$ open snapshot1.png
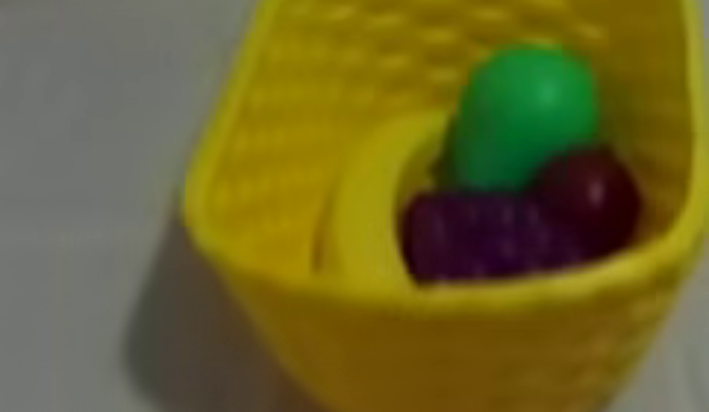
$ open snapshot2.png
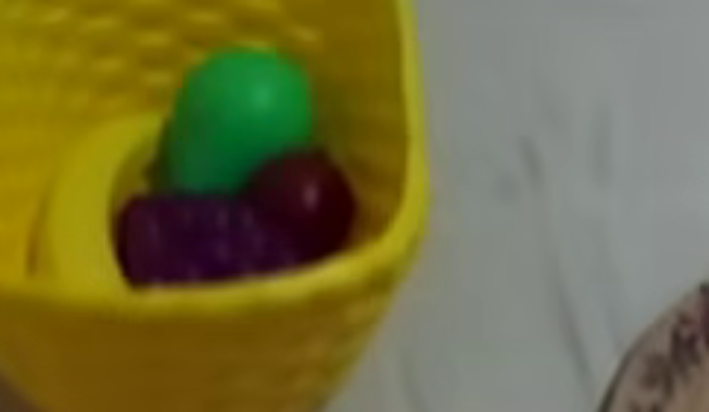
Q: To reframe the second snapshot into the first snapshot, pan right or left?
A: left
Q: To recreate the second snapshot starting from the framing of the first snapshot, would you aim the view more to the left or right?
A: right
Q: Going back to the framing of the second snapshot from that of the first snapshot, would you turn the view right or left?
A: right
